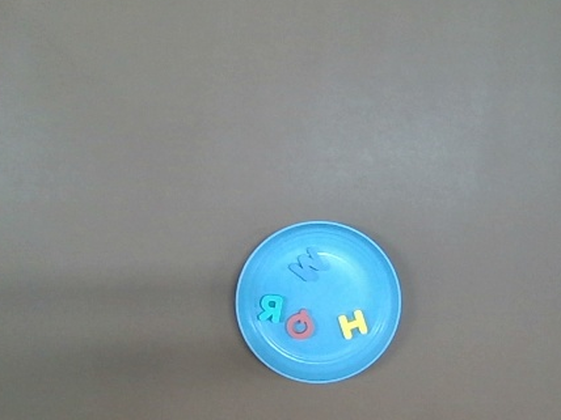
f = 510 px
| the blue plate at (330, 359) width | 0.198 metres |
| depth of the blue plate at (330, 359) | 0.625 metres |
